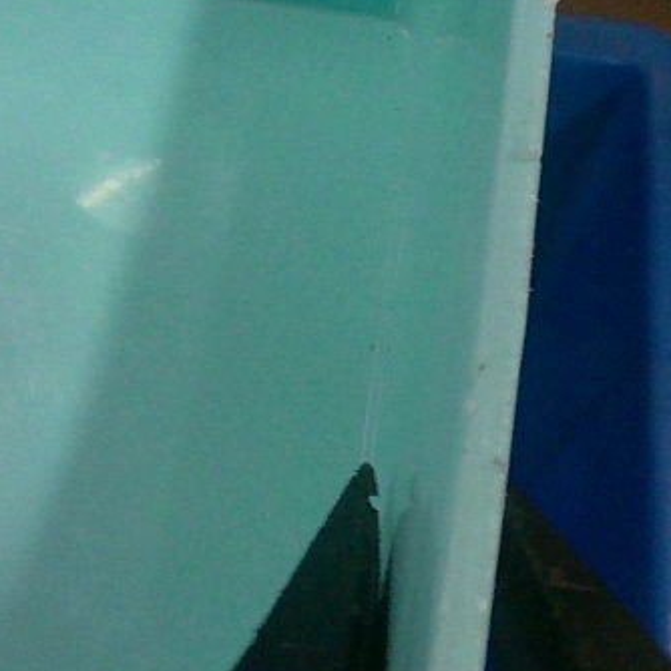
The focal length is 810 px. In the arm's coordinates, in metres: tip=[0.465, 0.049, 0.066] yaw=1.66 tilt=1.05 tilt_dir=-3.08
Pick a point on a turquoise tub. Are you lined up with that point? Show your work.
Turquoise tub: at (123, 137)
Spot straight below the gripper: (433, 501)
Offset right in the image ≈ -0.060 m
Offset up in the image ≈ 0.090 m
Image right, in the arm's axes = (cos(yaw), sin(yaw)) = (cos(1.66), sin(1.66)) = (-0.089, 0.996)
Image up, in the arm's axes = (-sin(yaw), cos(yaw)) = (-0.996, -0.089)
Move = offset right * image right + offset up * image up = -0.060 * (-0.089, 0.996) + 0.090 * (-0.996, -0.089) = (-0.084, -0.068) m
Goal = tip + move = (0.465, 0.049) + (-0.084, -0.068) = (0.381, -0.019) m
Distance to move = sqrt((-0.084)^2 + (-0.068)^2) = 0.108 m
Lined up (within 0.02 m)? 0.108 >= 0.02, so no
